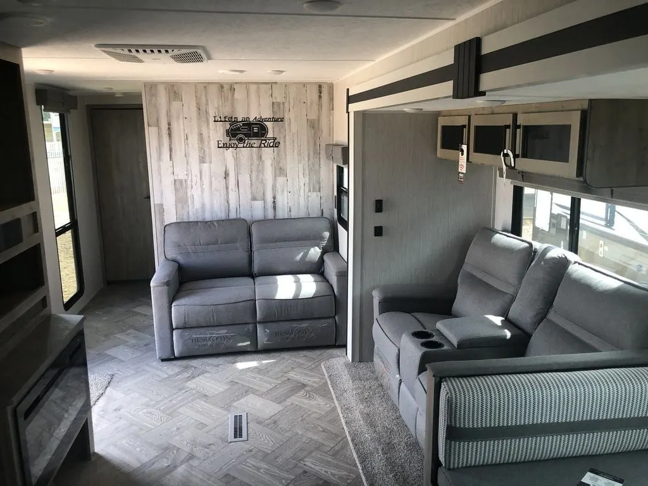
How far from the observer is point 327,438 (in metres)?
3.14

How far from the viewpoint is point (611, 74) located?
3.99ft

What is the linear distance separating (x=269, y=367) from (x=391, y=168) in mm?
1724

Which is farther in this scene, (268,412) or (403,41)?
(268,412)

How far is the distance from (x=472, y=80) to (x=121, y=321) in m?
4.30

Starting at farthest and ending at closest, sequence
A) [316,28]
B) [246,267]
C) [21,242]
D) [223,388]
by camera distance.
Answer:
[246,267] > [223,388] > [21,242] > [316,28]

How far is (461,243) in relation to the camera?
3988 millimetres

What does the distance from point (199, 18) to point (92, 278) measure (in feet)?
15.1

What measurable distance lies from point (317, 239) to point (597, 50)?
3.77 metres

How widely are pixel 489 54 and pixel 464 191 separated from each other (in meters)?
2.32

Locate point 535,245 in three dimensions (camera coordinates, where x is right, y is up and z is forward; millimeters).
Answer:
(1233, -13, 3150)

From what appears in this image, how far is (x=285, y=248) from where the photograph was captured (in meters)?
4.78

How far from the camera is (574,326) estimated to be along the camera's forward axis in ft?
8.21

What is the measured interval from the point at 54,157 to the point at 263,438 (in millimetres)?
3432

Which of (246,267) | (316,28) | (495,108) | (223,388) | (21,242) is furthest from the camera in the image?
(246,267)

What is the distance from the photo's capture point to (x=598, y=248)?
2.96 m

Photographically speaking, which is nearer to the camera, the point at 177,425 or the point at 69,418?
the point at 69,418

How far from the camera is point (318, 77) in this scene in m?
4.39

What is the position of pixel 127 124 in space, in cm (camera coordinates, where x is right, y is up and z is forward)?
(-220, 133, 605)

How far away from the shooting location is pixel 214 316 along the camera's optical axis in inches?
162

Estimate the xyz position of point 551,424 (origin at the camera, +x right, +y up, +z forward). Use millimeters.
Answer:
(805, -644, 1914)

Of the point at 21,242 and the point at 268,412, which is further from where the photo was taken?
the point at 268,412

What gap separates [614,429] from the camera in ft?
6.38
